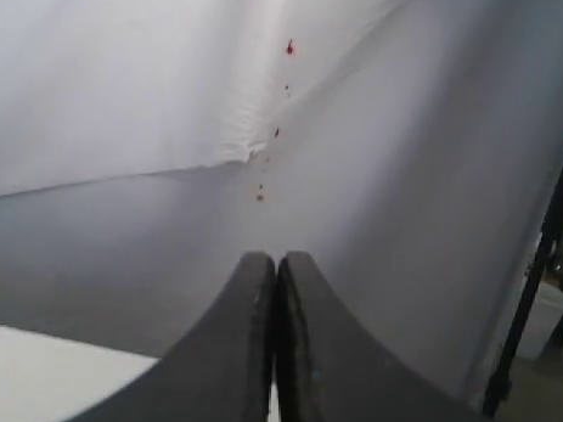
Prompt: How far away does the surface at (x=433, y=197) sit from the point where this was shot (metres)?
Response: 1.000 m

Prompt: Which lies at a shorter distance from the camera: the surface at (x=32, y=155) or the surface at (x=422, y=383)?
Response: the surface at (x=422, y=383)

Prompt: Does the gap between the lens and the surface at (x=524, y=147) exceed 0.5 m? Answer yes or no.
Response: yes

Prompt: If I'm looking through this camera, how far away is the surface at (x=116, y=310) (metres)?
Response: 1.025 m

Prompt: In this picture, how far from the camera is the surface at (x=181, y=308) (metres)?
Response: 1.032 m

